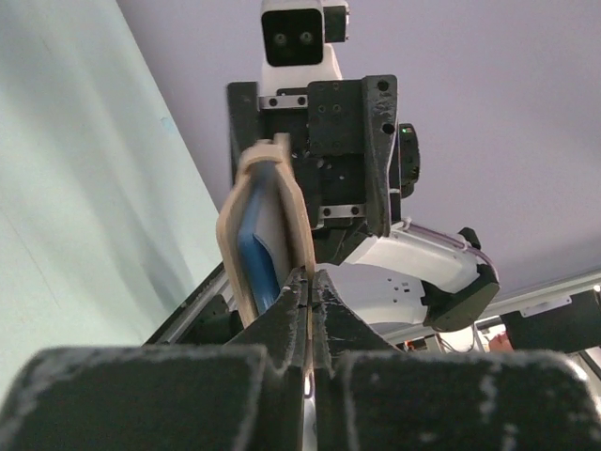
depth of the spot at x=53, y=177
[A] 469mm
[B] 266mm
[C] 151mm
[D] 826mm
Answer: [A] 469mm
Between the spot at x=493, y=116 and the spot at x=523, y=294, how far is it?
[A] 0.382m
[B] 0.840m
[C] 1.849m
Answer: [A] 0.382m
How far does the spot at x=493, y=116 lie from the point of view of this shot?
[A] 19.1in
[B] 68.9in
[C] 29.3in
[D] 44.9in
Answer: [C] 29.3in
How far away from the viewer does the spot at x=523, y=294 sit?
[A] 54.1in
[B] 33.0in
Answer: [B] 33.0in
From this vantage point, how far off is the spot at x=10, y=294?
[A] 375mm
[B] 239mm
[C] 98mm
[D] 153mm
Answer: [A] 375mm
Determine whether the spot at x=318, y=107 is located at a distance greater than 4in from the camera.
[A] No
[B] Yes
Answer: [B] Yes
